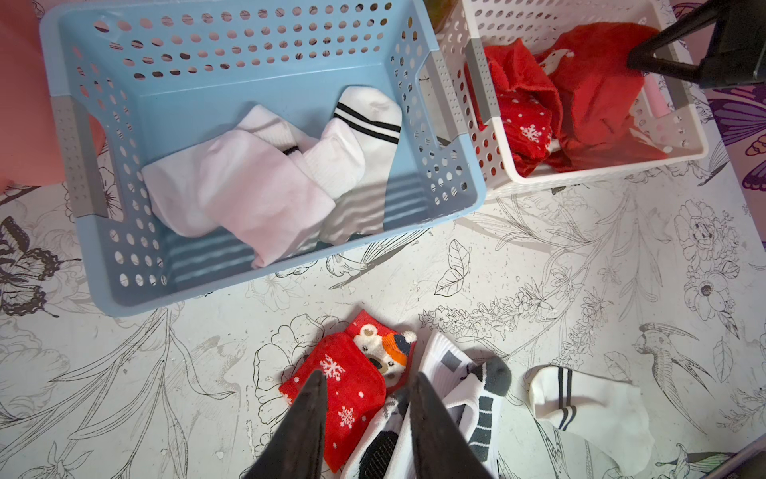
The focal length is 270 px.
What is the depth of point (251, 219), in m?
0.216
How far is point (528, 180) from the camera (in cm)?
25.1
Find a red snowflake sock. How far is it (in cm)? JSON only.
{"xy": [387, 346], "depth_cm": 27.0}
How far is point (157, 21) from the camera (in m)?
0.211
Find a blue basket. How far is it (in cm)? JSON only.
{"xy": [168, 70], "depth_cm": 25.1}
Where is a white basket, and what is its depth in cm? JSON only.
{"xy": [498, 22], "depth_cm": 32.7}
